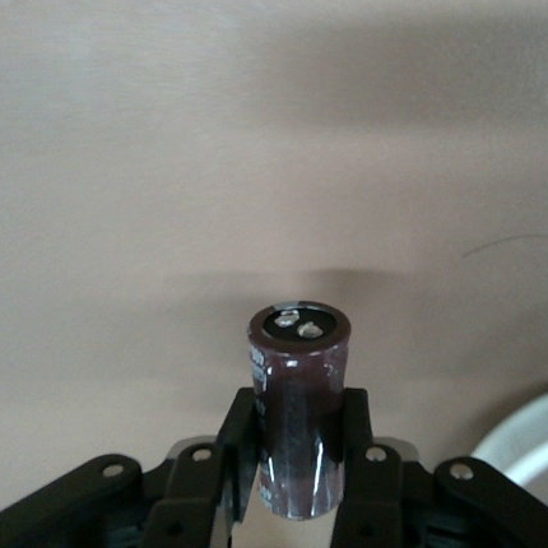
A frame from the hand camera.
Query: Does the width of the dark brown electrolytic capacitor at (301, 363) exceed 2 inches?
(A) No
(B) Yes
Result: (A)
